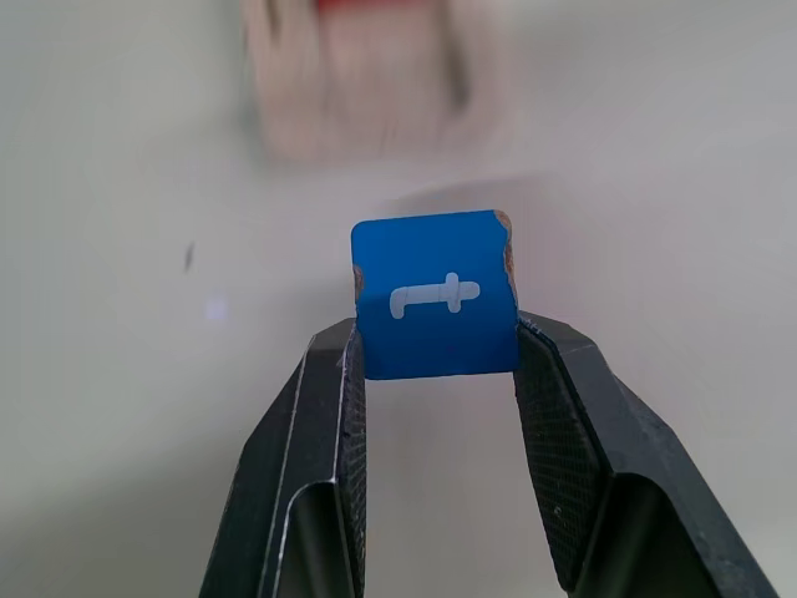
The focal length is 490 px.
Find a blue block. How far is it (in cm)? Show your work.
Pixel: (432, 274)
Edge pixels: (430, 215), (442, 375)
Size in the image = sqrt((442 - 430)^2 + (375 - 215)^2) = 160 px
Actual size ≈ 3.1 cm
Depth = focal length * actual size / size in the image = 490 * 3.1 / 160 = 9.5 cm
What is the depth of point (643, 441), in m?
0.06
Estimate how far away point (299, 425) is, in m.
0.07
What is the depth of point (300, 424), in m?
0.07
